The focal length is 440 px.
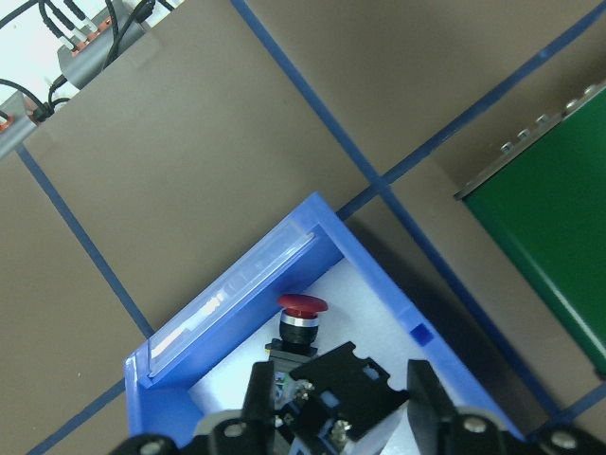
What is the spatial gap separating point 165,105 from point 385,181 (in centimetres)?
20.9

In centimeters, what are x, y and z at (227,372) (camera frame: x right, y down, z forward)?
(-7.1, 12.3, 38.0)

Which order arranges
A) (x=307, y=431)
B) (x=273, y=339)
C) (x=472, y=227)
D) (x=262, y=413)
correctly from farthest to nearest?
1. (x=472, y=227)
2. (x=273, y=339)
3. (x=307, y=431)
4. (x=262, y=413)

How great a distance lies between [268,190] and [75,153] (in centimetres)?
18.7

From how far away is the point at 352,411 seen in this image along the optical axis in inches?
5.50

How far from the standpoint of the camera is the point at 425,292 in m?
0.37

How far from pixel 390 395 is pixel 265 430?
0.05 m

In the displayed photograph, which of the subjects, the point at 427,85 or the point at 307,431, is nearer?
the point at 307,431

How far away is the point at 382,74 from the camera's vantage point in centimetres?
37.4

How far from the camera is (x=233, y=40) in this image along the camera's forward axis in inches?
15.31

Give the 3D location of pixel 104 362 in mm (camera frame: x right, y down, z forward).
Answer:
(-192, 125, 411)

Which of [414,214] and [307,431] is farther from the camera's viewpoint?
[414,214]

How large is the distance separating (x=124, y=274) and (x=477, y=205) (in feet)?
1.02

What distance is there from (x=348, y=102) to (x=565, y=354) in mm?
275

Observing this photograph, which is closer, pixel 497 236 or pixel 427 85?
pixel 497 236

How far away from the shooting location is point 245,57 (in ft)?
1.27

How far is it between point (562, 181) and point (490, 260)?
92 millimetres

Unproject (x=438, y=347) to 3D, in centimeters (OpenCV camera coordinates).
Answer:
(7.3, 6.7, 25.0)

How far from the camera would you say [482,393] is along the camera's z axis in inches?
9.71

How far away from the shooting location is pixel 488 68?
36.3cm

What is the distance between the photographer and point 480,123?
1.198 feet

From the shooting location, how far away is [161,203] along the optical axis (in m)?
0.40

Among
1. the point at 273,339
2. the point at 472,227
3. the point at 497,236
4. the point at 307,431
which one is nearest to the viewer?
the point at 307,431
